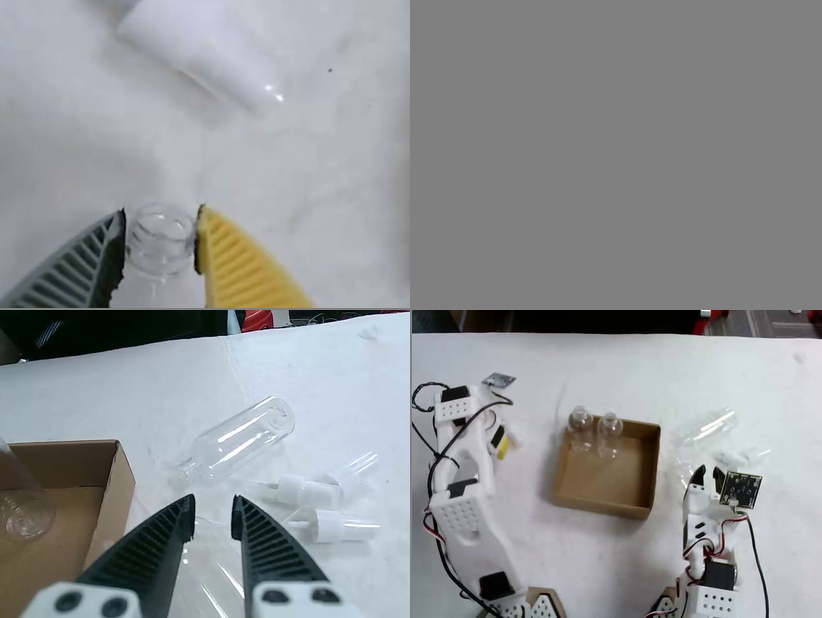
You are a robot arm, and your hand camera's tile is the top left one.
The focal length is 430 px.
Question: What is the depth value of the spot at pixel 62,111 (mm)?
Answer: 116 millimetres

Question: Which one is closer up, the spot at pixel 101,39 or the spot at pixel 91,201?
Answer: the spot at pixel 101,39

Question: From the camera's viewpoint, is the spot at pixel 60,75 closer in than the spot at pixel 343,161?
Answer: yes

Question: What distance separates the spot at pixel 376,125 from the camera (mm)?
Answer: 132 millimetres

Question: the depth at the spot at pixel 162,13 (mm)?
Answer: 107 millimetres

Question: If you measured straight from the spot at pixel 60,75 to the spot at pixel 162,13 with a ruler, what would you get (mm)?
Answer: 31 millimetres

